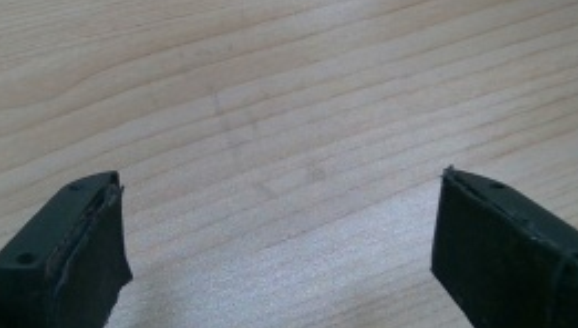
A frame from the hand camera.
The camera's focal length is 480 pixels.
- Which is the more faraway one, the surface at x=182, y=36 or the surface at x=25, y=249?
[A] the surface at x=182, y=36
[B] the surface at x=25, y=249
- A
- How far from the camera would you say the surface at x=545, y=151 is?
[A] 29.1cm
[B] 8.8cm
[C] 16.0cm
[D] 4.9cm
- C
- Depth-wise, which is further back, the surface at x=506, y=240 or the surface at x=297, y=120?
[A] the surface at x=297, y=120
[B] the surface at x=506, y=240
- A
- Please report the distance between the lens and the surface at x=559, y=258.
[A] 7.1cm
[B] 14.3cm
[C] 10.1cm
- A
